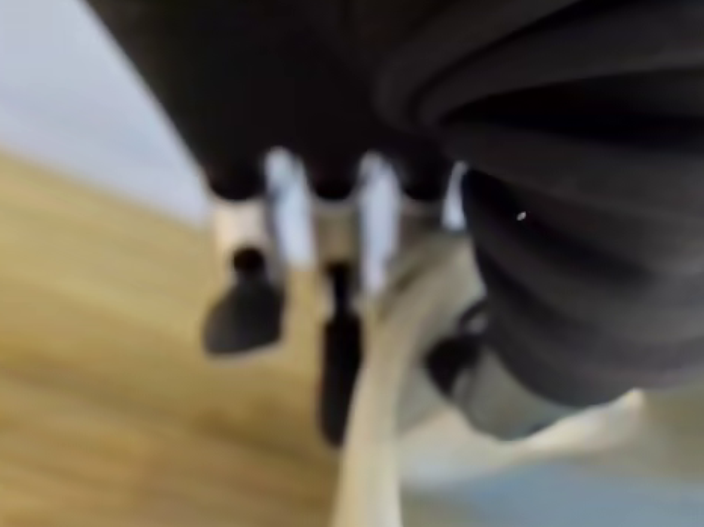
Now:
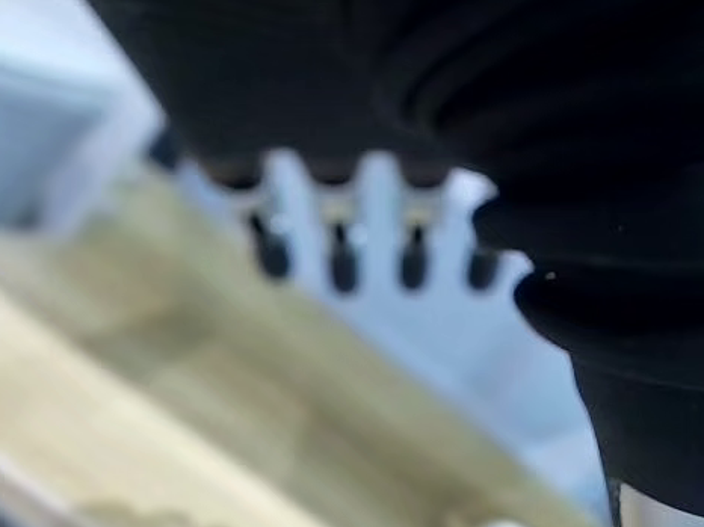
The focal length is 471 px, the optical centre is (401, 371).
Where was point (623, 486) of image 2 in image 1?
on the gripper
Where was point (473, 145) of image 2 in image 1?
on the gripper
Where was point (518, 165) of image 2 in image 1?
on the gripper
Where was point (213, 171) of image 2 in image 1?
on the gripper
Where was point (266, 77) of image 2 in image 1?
on the gripper
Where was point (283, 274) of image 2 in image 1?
moved
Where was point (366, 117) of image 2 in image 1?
on the gripper
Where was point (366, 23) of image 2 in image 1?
on the gripper
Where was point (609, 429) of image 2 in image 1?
on the gripper
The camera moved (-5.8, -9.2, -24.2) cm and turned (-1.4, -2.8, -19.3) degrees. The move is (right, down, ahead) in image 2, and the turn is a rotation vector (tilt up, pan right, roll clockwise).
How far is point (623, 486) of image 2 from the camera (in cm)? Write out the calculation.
In image 1: it moves with the camera, so can't triangulate
Estimated depth ≈ 8.5 cm
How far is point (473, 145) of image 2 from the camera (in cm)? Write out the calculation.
In image 1: it moves with the camera, so can't triangulate
Estimated depth ≈ 6.6 cm
